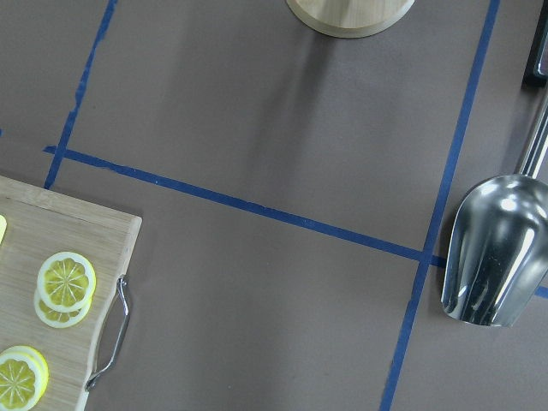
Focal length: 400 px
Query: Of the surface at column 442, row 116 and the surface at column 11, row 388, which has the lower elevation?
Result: It's the surface at column 442, row 116.
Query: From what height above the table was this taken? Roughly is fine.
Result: It's 409 mm up.
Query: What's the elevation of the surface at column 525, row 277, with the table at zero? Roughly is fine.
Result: Its height is 32 mm.
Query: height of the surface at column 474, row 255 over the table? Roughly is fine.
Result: It's 27 mm up.
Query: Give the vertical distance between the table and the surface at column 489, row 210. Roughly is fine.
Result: Its height is 40 mm.
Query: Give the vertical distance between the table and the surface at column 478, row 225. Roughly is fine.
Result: Its height is 35 mm.
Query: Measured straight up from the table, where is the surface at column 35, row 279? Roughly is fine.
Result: Its height is 15 mm.
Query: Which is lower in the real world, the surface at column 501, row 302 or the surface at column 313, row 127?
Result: The surface at column 313, row 127 is lower.
